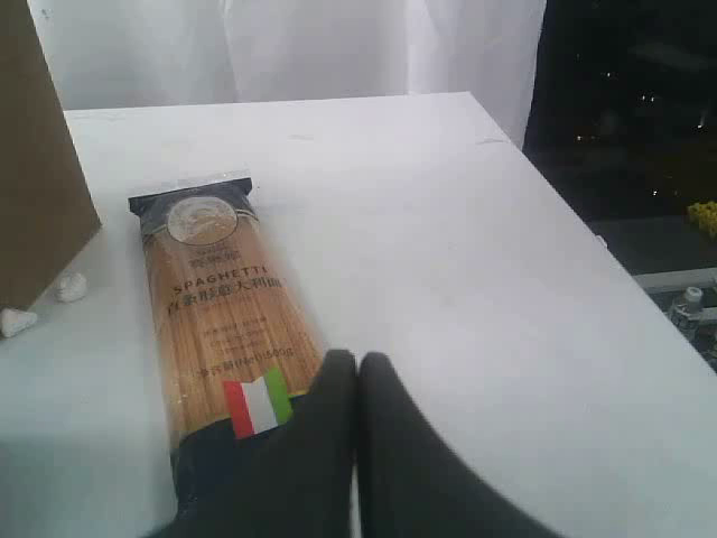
Q1. Left or right of the gripper: the spaghetti packet?
A) left B) right
A1. A)

Q2. What is the remaining forward travel for the fingers to reach the spaghetti packet?
A) 207 mm B) 370 mm
A2. A)

